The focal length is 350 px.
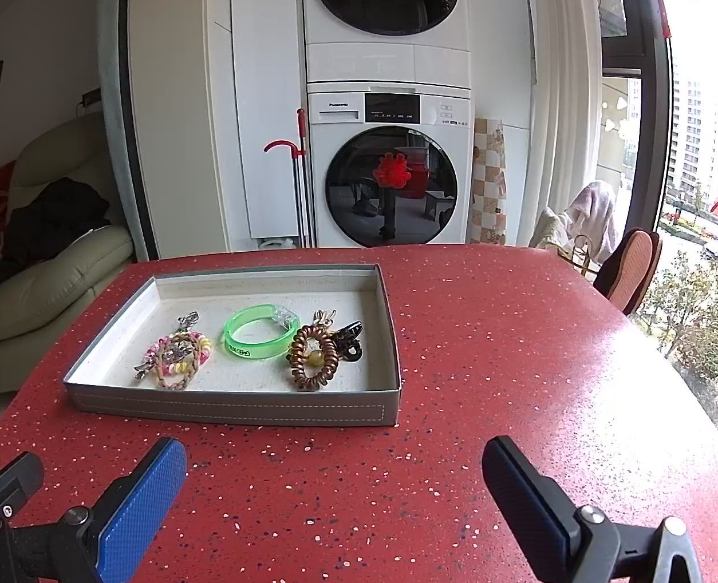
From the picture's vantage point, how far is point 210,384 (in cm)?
27.1

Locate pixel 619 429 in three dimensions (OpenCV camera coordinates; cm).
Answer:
(22.5, 10.6, 22.1)

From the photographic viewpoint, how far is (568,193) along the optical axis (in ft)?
3.27

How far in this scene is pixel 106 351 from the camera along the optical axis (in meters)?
0.29

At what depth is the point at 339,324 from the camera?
1.159ft

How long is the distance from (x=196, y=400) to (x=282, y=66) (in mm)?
1222

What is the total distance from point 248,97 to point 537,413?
128.8 centimetres

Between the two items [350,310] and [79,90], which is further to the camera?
[79,90]

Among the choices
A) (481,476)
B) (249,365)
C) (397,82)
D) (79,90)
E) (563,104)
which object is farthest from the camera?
(79,90)

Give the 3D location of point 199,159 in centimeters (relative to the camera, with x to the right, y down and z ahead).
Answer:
(-45.5, -40.2, 91.1)

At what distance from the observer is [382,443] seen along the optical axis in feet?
0.74

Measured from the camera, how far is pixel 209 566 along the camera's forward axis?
0.455 ft

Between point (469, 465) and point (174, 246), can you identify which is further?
point (174, 246)

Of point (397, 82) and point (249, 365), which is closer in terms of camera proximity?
point (249, 365)

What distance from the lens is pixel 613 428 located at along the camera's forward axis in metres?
0.22

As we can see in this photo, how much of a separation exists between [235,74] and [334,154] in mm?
482

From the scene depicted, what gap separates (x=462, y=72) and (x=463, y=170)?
38.7cm

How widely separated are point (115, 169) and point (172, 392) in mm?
1057

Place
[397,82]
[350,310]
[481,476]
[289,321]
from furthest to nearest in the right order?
[397,82] > [350,310] > [289,321] > [481,476]

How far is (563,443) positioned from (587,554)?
21.2cm

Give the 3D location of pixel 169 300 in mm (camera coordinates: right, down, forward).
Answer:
(-243, 5, 407)

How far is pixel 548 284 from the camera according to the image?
1.470 ft

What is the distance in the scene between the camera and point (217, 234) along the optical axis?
1030mm
